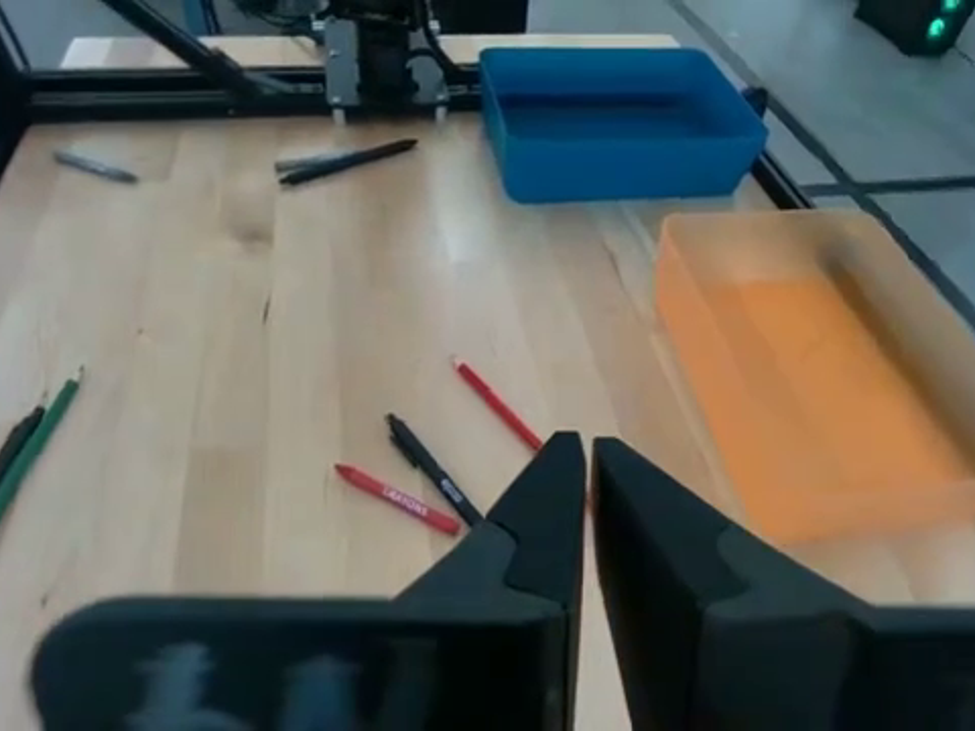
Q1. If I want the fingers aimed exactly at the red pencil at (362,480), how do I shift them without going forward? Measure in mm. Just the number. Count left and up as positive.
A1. 107, -157

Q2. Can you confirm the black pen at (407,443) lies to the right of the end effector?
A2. no

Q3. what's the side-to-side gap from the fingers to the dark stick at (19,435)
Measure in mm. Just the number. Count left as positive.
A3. 320

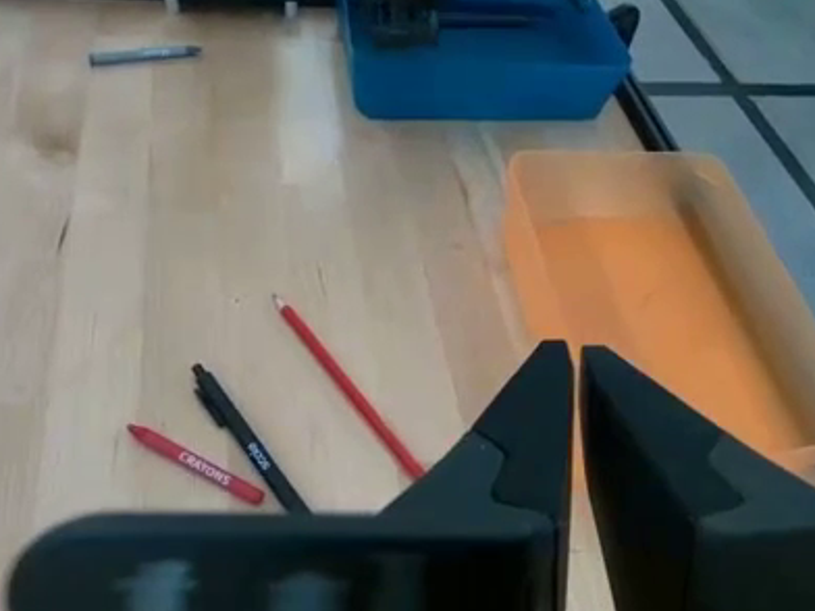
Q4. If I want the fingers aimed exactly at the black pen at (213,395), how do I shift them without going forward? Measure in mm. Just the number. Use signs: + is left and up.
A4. 181, -158

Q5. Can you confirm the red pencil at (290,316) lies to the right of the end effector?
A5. no

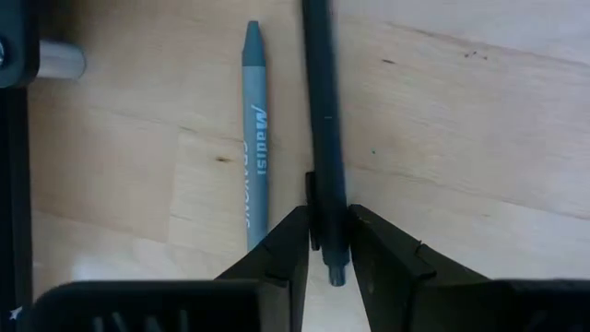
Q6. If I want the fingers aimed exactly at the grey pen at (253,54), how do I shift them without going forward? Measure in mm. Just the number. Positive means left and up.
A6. 24, 57

